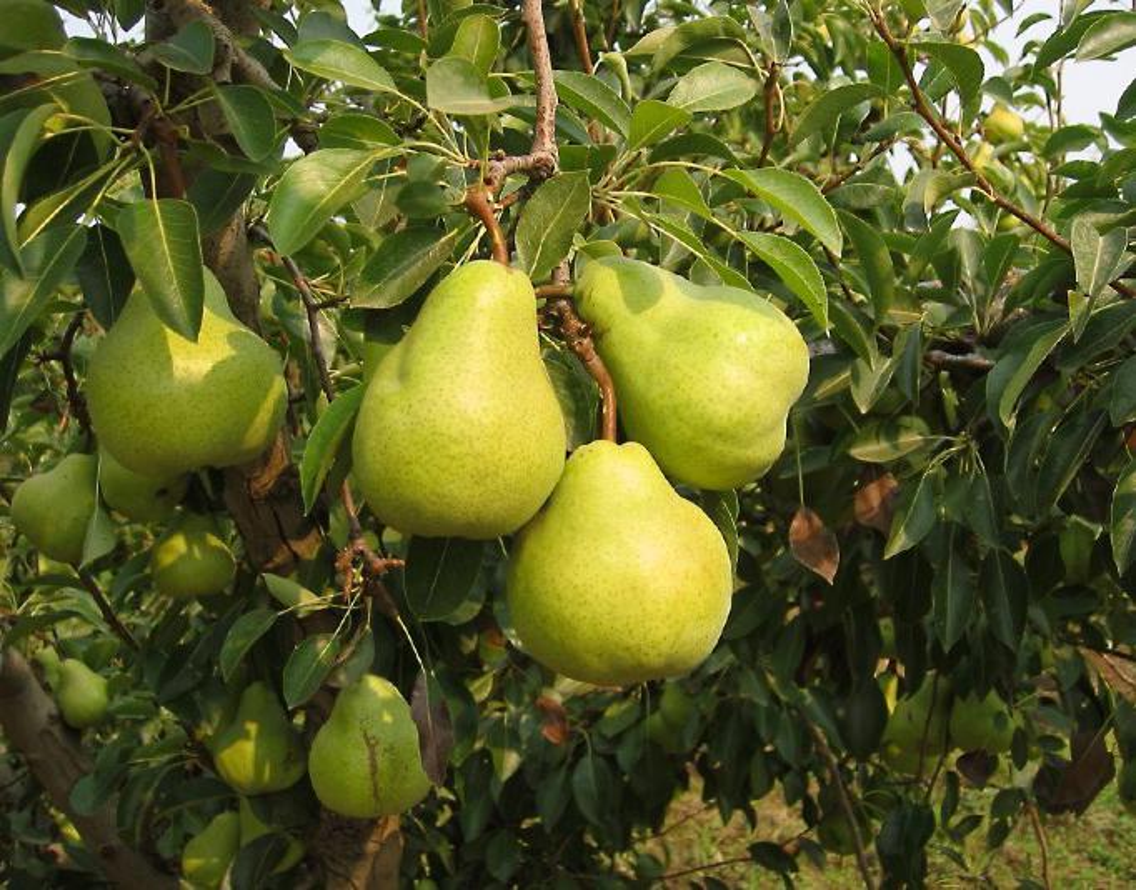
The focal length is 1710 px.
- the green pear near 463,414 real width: 74 mm
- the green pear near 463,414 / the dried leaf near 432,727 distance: 310 mm
